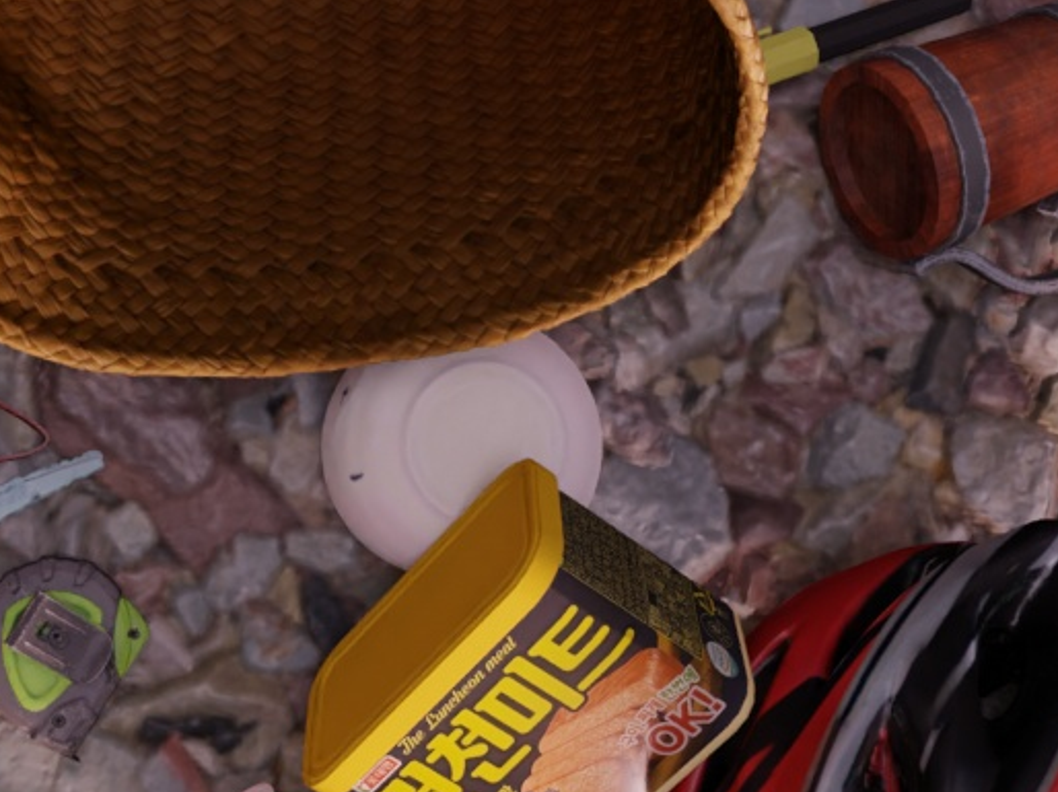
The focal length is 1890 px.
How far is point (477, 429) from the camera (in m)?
0.68
